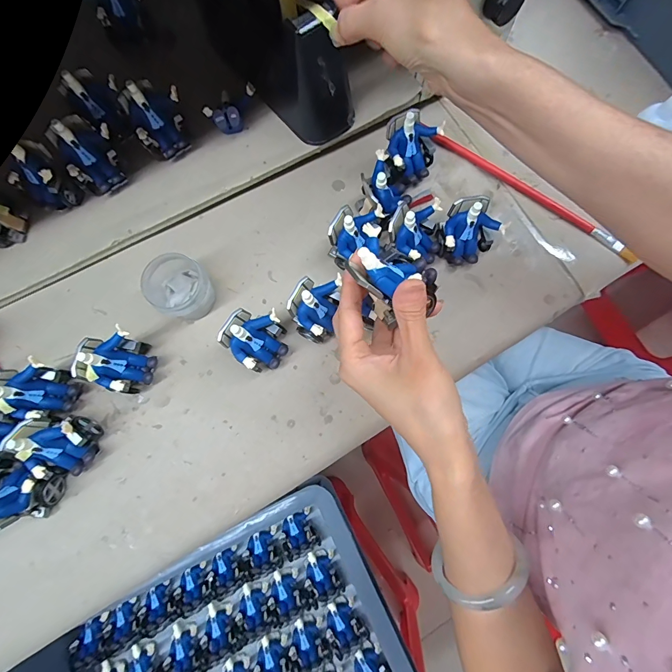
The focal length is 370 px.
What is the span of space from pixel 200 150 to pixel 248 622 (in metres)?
0.58

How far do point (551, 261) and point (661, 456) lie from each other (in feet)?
0.67

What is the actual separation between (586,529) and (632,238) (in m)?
0.20

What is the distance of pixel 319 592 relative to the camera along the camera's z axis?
49.7 cm

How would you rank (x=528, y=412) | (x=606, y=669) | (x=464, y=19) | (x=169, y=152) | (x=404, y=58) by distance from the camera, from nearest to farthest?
(x=606, y=669), (x=464, y=19), (x=404, y=58), (x=169, y=152), (x=528, y=412)

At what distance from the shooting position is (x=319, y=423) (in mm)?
344

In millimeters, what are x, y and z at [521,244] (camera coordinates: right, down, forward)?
(187, -93, 376)

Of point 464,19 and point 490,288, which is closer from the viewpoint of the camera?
point 464,19

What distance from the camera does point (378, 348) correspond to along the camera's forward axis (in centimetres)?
28.1

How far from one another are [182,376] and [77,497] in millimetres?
138

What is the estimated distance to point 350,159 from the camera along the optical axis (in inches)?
15.56

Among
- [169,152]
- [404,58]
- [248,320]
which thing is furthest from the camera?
[169,152]

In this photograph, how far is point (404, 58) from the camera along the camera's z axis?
24.3 cm

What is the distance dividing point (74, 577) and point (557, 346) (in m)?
0.59

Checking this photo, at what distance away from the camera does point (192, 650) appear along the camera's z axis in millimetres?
490

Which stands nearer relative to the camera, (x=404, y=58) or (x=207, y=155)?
(x=404, y=58)

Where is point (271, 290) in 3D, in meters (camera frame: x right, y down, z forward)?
(-0.064, -0.045, 0.369)

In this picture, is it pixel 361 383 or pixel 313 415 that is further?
pixel 313 415

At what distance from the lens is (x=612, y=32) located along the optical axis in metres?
0.42

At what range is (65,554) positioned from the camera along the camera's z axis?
0.32 meters

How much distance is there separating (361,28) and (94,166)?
0.878 ft

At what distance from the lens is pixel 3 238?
1.172ft

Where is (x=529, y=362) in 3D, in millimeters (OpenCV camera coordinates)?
(263, 36, 509)
